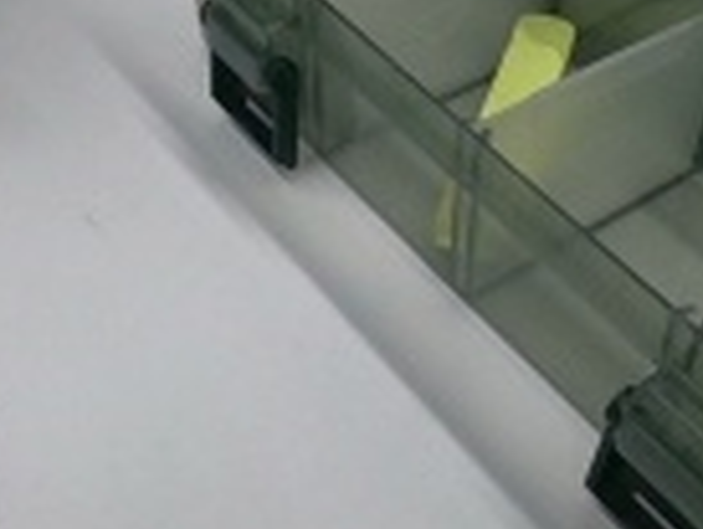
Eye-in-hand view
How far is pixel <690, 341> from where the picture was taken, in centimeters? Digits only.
15.0

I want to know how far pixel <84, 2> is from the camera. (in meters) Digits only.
0.277

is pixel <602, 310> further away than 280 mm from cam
no

